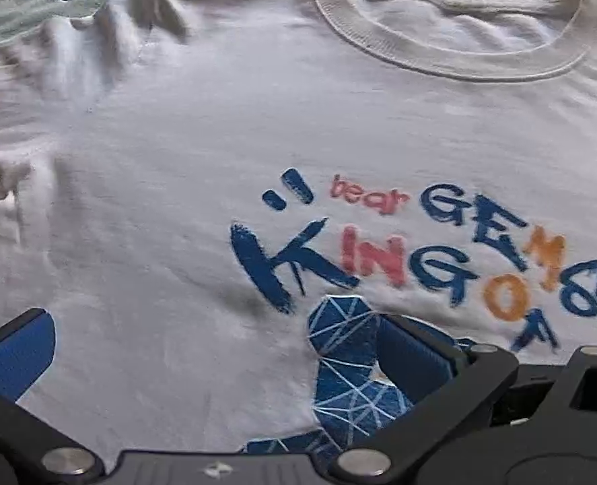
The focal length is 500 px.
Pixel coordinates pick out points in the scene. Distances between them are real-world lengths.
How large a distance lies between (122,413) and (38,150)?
0.135m

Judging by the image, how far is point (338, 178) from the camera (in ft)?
0.654

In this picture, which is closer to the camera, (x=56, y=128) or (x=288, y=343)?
(x=288, y=343)

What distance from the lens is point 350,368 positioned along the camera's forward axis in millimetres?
167

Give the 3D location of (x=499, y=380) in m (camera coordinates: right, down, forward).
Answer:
(0.036, 0.025, 0.082)

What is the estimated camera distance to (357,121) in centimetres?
21.1

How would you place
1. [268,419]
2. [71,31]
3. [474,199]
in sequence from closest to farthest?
[268,419] → [474,199] → [71,31]

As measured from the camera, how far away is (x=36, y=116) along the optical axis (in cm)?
24.5

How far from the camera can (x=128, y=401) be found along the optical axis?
6.72 inches

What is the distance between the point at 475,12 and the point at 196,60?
152 millimetres

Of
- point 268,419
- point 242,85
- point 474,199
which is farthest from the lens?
point 242,85

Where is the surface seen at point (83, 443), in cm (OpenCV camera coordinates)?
(-7.7, 7.7, 16.5)

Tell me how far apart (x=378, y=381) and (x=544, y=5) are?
8.56 inches

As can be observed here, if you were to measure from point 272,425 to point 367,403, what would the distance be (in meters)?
0.033

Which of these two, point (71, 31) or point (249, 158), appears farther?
point (71, 31)

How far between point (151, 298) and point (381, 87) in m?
0.135

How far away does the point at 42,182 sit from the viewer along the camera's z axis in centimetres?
20.9

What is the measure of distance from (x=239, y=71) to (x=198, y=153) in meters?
0.052

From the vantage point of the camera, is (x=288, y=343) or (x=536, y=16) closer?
(x=288, y=343)

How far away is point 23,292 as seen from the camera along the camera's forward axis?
0.193 m

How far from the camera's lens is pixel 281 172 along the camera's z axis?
0.670 feet

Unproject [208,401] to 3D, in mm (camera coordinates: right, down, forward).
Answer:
(-30, 56, 168)

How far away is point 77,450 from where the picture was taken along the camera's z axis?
2.29 inches
